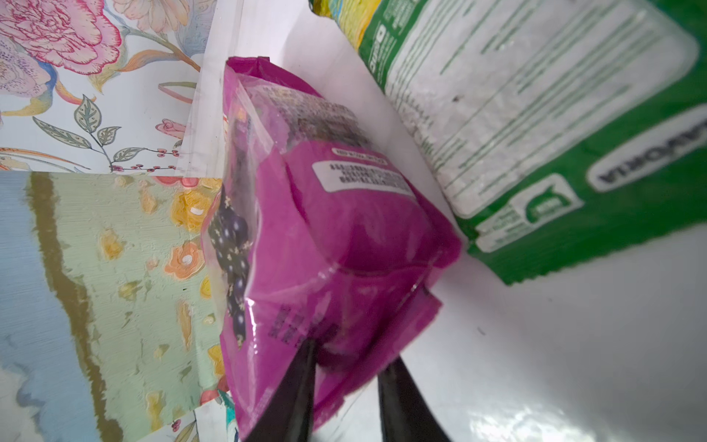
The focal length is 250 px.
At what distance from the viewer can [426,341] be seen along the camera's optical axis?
0.117m

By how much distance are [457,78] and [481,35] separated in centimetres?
1.1

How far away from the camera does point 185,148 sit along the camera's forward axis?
472 millimetres

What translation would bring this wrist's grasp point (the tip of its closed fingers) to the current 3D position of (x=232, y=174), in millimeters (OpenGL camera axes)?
(-54, 66, -27)

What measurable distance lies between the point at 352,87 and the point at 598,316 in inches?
5.42

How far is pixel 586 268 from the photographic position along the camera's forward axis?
0.246 feet

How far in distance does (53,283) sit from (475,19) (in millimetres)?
280

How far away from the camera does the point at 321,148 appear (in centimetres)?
8.9

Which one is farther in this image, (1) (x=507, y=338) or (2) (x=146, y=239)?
(2) (x=146, y=239)

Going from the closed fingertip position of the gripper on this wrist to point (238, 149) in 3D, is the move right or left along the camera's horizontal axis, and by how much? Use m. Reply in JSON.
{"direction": "left", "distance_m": 0.048}

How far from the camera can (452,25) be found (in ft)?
0.240

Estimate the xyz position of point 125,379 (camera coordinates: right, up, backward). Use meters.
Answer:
(-0.171, -0.125, -0.193)

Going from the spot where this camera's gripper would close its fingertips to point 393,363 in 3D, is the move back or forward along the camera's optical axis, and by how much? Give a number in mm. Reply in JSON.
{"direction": "back", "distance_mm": 19}

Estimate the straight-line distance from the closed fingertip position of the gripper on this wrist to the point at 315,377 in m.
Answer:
0.013

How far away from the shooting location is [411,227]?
0.086 metres

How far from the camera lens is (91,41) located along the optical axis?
34.2cm

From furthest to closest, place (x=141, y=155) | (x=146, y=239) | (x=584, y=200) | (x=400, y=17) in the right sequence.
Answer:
(x=141, y=155) > (x=146, y=239) > (x=400, y=17) > (x=584, y=200)

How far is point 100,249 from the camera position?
0.190 m

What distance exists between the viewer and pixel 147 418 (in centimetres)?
20.5

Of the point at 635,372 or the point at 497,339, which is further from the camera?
the point at 497,339

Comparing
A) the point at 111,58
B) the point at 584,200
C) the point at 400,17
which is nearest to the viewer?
the point at 584,200

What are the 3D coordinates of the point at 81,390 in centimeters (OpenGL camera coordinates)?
(-18.8, -12.2, -17.7)

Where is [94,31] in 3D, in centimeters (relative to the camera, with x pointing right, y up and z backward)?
(-34.0, 22.6, -33.5)

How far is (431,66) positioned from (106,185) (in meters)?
0.260

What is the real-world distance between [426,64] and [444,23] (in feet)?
0.035

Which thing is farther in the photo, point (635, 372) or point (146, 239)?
point (146, 239)

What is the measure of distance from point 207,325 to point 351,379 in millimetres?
210
